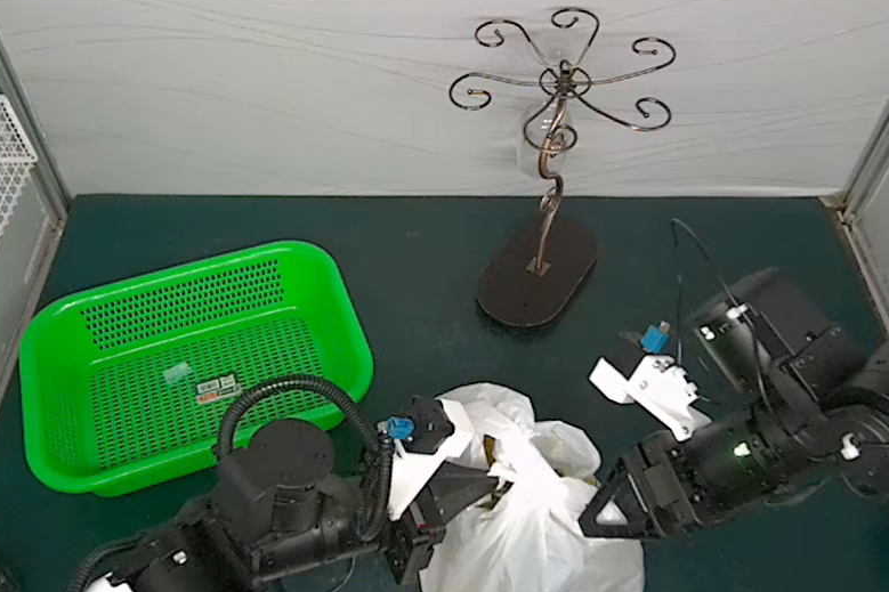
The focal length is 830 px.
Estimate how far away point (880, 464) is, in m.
0.446
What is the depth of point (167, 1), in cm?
101.3
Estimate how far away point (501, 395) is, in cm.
73.0
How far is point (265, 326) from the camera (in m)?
1.090
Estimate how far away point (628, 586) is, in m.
0.792
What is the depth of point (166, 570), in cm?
54.1
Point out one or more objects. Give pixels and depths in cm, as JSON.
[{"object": "bronze scroll hanger stand", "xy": [540, 269], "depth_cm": 113.1}]
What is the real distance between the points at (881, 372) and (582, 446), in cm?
30.7
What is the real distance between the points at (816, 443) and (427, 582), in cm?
43.0
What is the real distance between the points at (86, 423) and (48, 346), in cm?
10.2
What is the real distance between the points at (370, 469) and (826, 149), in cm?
89.7
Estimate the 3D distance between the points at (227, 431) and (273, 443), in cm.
3.6
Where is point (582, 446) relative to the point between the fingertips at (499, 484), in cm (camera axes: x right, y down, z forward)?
7.7, -2.0, 5.1
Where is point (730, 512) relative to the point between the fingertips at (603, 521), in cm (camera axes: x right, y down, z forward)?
7.3, -2.6, -6.8
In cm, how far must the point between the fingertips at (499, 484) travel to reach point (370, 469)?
10.5
